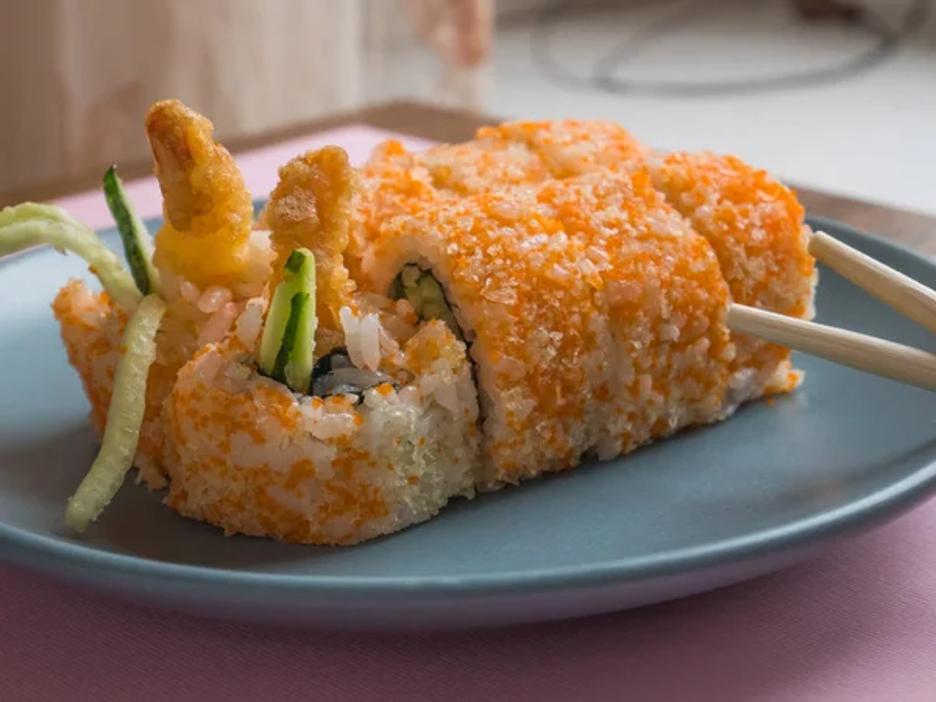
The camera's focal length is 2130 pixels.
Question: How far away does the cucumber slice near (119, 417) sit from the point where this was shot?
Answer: Around 377 mm

